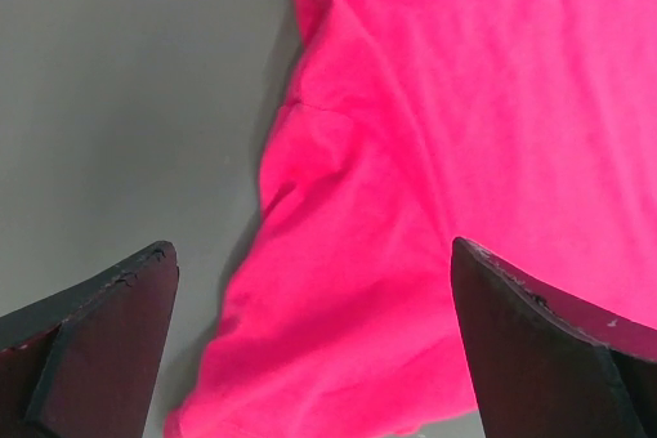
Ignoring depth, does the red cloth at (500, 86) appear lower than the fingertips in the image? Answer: no
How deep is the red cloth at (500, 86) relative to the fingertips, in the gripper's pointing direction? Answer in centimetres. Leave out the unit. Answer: 14.7
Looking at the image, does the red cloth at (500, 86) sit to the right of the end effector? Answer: yes
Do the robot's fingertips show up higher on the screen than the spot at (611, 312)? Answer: yes
